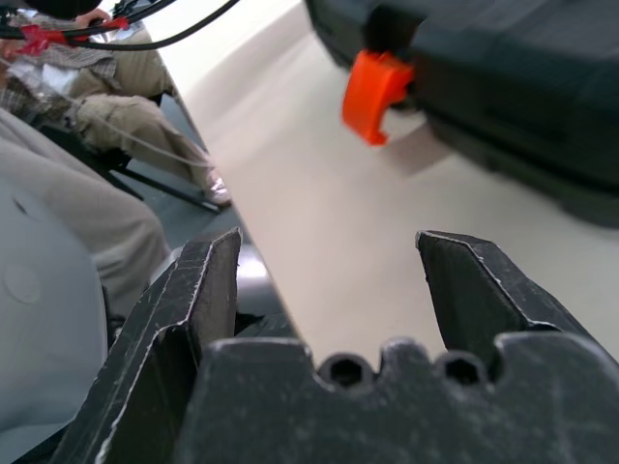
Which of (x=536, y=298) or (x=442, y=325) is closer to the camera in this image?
(x=536, y=298)

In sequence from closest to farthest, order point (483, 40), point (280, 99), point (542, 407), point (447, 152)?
point (542, 407) < point (483, 40) < point (447, 152) < point (280, 99)

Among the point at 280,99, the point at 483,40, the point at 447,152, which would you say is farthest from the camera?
the point at 280,99

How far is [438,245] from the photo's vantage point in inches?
3.66

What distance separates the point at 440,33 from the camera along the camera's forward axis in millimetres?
151

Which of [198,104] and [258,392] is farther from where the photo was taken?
[198,104]

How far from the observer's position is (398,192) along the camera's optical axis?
191 mm

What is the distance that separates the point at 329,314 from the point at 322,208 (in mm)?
62

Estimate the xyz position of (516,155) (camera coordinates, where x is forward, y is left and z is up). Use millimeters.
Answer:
(148, -82, 28)

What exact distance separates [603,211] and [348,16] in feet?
0.462

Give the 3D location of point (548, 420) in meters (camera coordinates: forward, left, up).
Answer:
(0.048, -0.031, -0.024)

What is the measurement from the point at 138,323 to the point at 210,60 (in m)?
0.377

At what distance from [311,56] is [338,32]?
9.4 cm

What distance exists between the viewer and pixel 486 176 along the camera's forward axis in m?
0.173

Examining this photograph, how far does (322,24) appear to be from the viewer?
23.2 cm

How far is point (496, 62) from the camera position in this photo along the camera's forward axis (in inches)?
5.27

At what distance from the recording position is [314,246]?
0.198 meters

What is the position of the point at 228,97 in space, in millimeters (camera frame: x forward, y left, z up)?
(327, 66, 112)

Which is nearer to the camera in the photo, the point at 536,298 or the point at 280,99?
the point at 536,298

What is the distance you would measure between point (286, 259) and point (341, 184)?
0.052 metres

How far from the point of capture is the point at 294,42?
0.328 m

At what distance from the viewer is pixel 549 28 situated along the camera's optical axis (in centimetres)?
12.8
